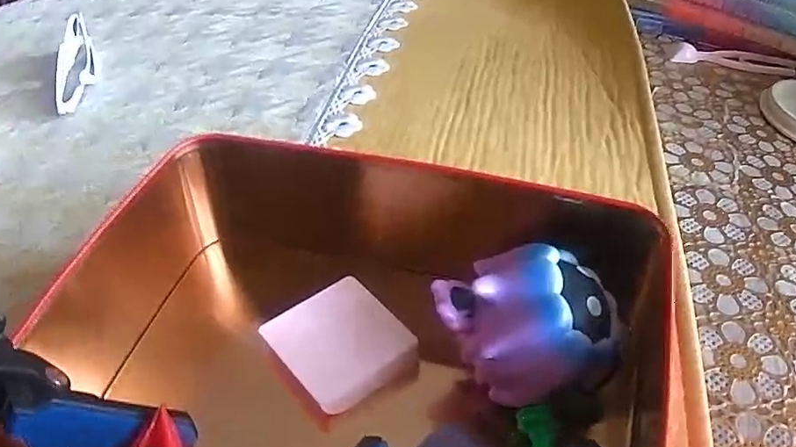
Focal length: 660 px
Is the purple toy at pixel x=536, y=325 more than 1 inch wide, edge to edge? yes
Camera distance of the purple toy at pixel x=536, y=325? approx. 181 millimetres
